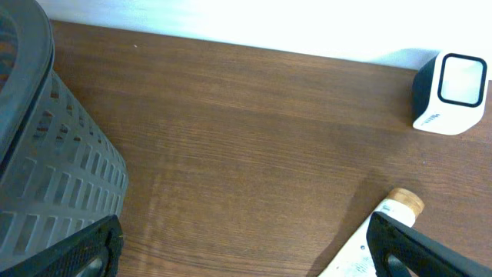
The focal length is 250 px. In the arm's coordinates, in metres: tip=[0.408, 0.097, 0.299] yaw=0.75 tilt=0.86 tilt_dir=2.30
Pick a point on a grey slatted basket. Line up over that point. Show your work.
Grey slatted basket: pixel (64, 174)
Spot straight below the gripper: (238, 241)
Gap right in the image ≈ -0.159 m
Gap up in the image ≈ 0.051 m
Image right, in the arm's axes = (cos(yaw), sin(yaw)) = (cos(0.75), sin(0.75)) = (0.732, 0.682)
Image up, in the arm's axes = (-sin(yaw), cos(yaw)) = (-0.682, 0.732)
Move = gap right × image right + gap up × image up = -0.159 × (0.732, 0.682) + 0.051 × (-0.682, 0.732) = (-0.151, -0.071) m
Goal = tip + move = (0.408, 0.097) + (-0.151, -0.071) = (0.257, 0.026) m
Distance to move = √((-0.151)² + (-0.071)²) = 0.167 m
Lined up already (within 0.02 m)? 0.167 ≥ 0.02, so no
